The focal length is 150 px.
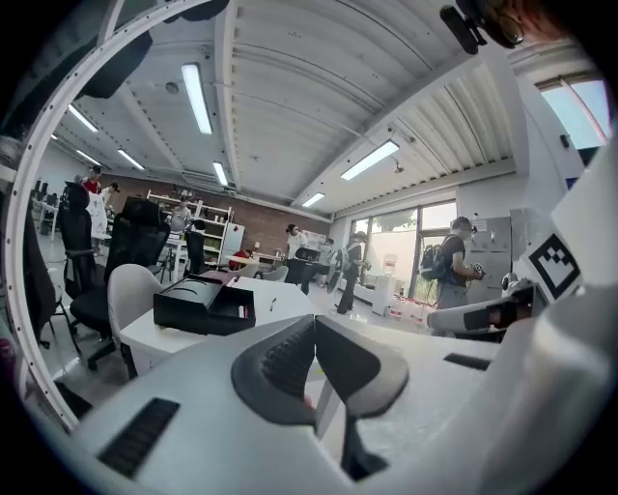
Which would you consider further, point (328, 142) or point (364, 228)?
point (364, 228)

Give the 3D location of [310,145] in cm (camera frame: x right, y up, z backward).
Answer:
(-2.0, 175.4, -229.2)

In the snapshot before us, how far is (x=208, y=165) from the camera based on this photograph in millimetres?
3154

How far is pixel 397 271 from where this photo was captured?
327.2cm

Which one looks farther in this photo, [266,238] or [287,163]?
[266,238]

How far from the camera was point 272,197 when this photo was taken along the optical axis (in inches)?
193.52

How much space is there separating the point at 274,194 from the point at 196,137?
2905 mm

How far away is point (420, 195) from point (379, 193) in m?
1.097

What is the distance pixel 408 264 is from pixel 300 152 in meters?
3.378

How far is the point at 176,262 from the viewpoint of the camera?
79.24 inches

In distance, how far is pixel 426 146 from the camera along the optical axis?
5.306 ft

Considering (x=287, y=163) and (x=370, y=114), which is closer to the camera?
(x=370, y=114)

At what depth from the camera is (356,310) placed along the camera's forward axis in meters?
2.886

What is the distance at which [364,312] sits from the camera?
9.213 ft

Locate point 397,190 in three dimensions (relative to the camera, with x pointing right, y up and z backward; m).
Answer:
(2.102, 1.315, -3.161)

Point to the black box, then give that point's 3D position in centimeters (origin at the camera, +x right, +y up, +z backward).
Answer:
[205, 305], at (-26.4, -15.1, -30.0)

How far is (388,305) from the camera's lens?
270.5 cm

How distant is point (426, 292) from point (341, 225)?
11.545ft
